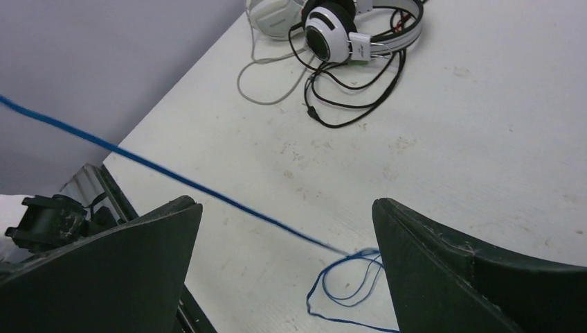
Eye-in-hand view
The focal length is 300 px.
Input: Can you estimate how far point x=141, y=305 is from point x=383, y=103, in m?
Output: 0.439 m.
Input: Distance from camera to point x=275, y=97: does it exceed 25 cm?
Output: Yes.
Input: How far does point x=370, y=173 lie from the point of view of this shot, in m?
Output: 0.413 m.
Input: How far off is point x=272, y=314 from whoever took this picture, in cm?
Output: 37.1 cm.
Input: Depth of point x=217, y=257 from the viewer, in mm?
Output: 448 mm.
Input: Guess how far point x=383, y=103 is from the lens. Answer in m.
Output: 0.464 m.
